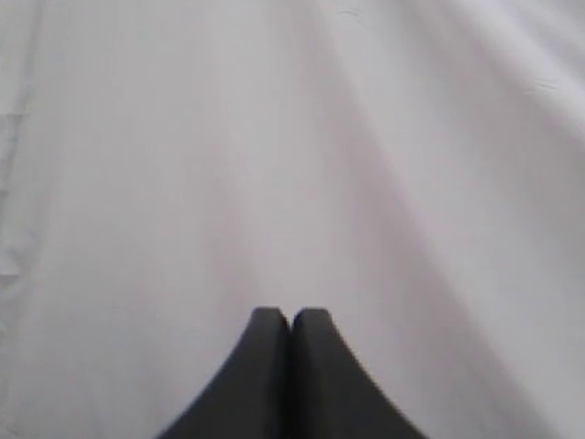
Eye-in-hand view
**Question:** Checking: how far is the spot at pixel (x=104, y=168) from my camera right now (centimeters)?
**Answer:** about 94.3cm

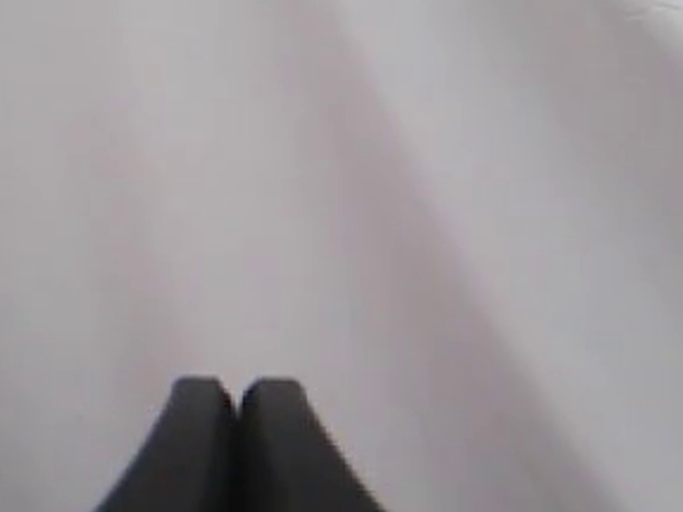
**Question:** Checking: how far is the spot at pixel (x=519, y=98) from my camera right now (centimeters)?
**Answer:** about 78.3cm

